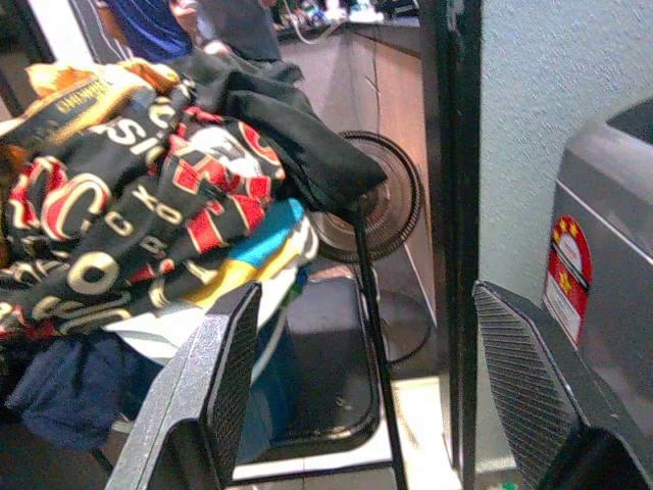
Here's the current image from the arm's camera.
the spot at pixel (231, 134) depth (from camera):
412 millimeters
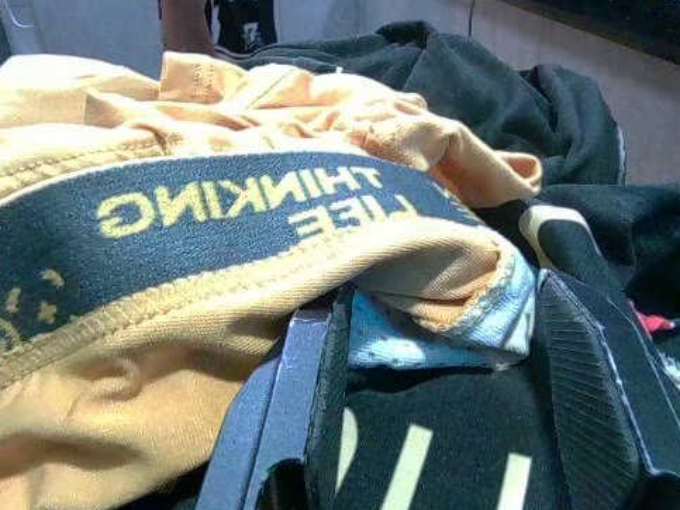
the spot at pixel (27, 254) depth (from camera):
106 millimeters
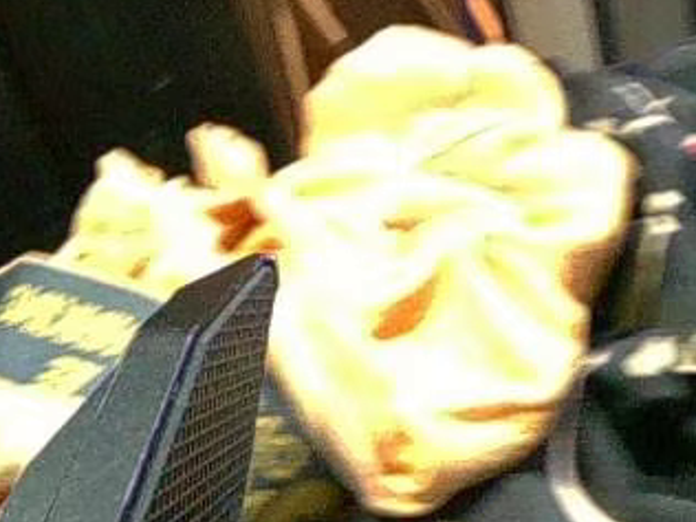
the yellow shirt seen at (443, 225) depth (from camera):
163 millimeters
